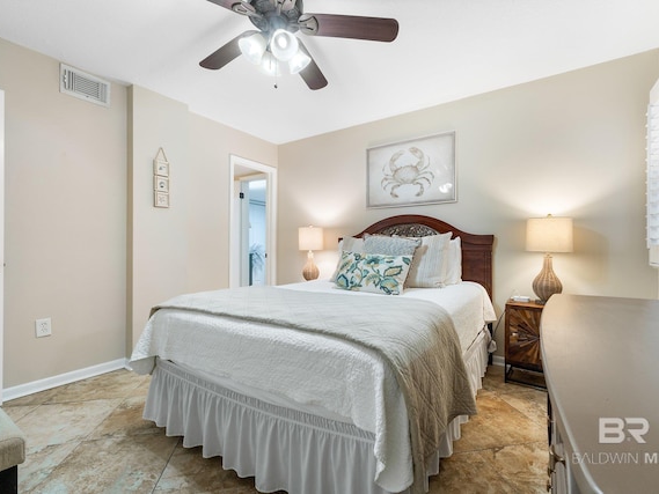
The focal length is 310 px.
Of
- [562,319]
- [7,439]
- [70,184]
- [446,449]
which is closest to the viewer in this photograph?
[562,319]

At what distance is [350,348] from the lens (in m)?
1.15

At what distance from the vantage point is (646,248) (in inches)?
86.7

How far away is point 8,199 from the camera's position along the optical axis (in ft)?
7.55

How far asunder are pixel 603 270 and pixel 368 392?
2.41m

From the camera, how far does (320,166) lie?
13.2 feet

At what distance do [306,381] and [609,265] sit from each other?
256 centimetres

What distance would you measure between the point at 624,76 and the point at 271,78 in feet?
9.15

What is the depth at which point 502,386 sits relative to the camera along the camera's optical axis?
2.35 metres

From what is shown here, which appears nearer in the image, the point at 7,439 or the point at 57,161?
the point at 7,439

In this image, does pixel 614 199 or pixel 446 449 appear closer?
pixel 446 449

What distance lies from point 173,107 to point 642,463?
3738 mm

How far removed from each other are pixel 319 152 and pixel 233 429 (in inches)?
129

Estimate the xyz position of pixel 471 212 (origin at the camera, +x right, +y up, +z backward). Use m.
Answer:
(1.38, 0.33, -2.94)

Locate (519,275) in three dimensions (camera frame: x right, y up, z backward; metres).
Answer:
(1.69, -0.26, -2.70)

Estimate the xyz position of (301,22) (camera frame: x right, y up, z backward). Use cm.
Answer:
(-14, 119, -166)

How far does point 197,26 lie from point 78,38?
908mm

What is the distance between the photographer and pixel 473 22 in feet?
6.37

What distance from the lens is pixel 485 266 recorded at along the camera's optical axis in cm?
280

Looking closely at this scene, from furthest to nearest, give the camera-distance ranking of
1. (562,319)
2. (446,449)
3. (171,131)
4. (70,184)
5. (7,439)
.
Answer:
(171,131)
(70,184)
(446,449)
(7,439)
(562,319)

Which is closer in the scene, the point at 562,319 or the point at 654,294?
the point at 562,319

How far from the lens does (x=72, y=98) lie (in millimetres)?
2608

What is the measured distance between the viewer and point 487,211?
2.86 meters
